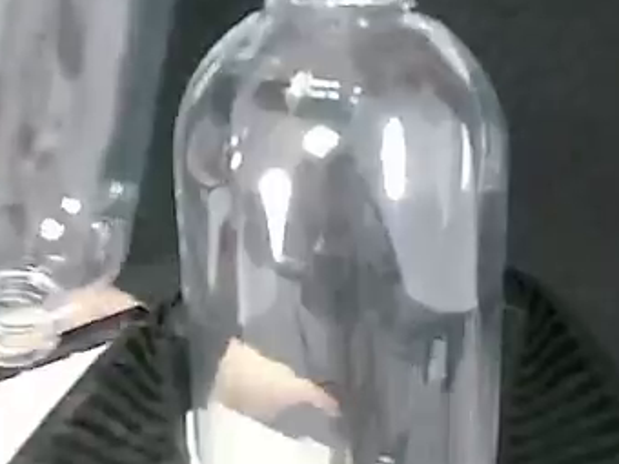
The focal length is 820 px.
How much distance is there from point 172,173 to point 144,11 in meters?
0.041

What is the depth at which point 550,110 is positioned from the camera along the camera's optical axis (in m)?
0.168

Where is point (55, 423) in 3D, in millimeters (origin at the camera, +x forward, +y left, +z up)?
(103, 30, -23)

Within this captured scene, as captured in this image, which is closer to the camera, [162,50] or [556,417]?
[556,417]

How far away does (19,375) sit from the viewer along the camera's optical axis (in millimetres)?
222

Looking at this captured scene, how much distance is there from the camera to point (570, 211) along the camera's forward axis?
18.0 cm

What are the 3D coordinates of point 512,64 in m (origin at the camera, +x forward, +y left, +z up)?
(0.164, -0.041, 0.034)

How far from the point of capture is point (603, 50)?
16.1 centimetres

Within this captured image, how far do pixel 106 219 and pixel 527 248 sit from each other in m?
0.093

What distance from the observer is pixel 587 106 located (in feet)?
0.548

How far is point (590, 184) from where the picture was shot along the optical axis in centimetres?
17.6

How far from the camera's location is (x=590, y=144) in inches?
6.74

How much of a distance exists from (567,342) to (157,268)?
0.111 metres

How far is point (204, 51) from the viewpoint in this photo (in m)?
0.170

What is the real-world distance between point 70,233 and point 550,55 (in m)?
0.107

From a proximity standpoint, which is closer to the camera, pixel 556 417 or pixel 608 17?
pixel 556 417
